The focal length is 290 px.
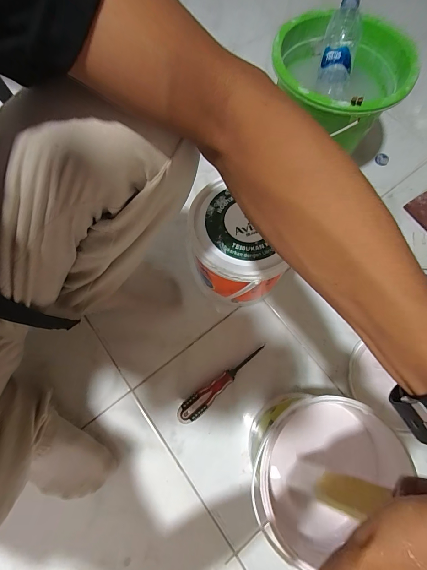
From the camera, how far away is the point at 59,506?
49.3cm

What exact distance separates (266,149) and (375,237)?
0.08 m

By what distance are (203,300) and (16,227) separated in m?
0.36

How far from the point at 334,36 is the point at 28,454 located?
0.85 m

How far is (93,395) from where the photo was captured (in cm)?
53.7

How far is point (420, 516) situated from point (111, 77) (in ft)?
1.03

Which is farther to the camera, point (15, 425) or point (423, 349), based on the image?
point (15, 425)

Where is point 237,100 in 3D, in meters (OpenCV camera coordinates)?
(0.015, -0.112, 0.169)

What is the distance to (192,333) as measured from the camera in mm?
564

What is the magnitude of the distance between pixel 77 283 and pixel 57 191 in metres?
0.21

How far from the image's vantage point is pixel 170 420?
531 mm

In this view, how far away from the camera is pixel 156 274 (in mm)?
588

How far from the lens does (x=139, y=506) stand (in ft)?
1.61

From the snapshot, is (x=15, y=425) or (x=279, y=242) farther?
(x=15, y=425)

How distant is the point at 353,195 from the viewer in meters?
0.15

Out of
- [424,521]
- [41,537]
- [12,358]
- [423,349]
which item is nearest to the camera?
[423,349]

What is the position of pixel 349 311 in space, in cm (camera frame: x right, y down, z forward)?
(8.4, 1.6, 17.5)

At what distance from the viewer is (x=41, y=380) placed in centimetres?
52.5

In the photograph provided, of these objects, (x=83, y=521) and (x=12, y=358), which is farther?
(x=83, y=521)

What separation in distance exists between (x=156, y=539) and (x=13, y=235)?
49.6cm

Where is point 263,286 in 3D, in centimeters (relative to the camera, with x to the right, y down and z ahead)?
(8.5, 0.2, 47.6)

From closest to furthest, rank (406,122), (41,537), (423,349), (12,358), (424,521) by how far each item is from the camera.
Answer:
(423,349)
(424,521)
(12,358)
(41,537)
(406,122)

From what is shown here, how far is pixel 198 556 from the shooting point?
471mm
